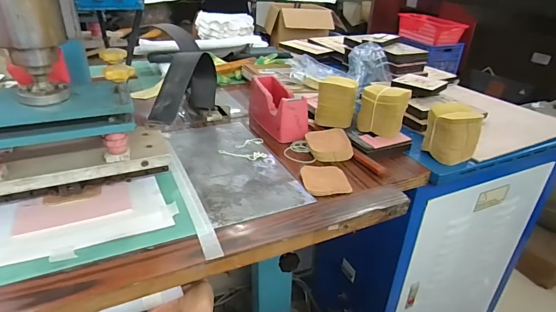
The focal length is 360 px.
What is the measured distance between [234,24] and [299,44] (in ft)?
3.852

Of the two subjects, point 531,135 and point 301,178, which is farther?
point 531,135

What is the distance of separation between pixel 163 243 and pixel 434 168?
1.737 ft

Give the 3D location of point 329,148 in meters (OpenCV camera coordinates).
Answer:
(0.101, -0.015, 0.713)

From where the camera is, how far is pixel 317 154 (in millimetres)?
707

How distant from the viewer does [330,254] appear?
107.4 centimetres

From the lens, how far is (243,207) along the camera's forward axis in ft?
1.871

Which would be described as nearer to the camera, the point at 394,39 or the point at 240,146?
the point at 240,146

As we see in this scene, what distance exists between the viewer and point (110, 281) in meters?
0.436

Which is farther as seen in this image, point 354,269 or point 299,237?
point 354,269

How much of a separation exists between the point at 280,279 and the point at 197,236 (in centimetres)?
50.5

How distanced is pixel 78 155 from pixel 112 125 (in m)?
0.089

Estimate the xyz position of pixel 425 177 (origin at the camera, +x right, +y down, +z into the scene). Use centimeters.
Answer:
(28.3, 4.1, 69.7)

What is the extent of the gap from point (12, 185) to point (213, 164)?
0.306 metres

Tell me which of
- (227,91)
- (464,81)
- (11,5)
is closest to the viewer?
(11,5)

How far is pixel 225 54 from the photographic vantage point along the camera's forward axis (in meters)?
1.161

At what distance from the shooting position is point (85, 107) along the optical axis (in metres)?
0.503

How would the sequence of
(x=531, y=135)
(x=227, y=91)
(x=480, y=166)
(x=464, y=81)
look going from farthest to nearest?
(x=464, y=81) > (x=227, y=91) > (x=531, y=135) > (x=480, y=166)

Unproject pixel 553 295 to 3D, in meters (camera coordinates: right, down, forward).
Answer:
(1.095, 0.557, 1.447)

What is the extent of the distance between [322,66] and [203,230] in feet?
2.319

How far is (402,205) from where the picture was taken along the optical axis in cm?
60.9

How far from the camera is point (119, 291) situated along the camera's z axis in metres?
0.434

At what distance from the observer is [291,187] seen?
2.048ft
